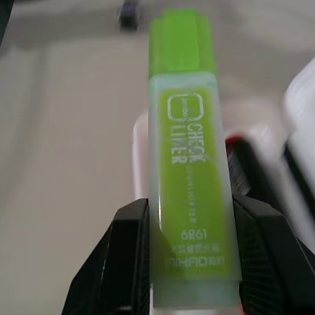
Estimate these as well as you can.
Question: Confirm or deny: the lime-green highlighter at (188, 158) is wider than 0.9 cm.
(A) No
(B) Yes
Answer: B

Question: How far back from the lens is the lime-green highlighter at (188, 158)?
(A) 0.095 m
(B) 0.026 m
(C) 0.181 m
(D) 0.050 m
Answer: A

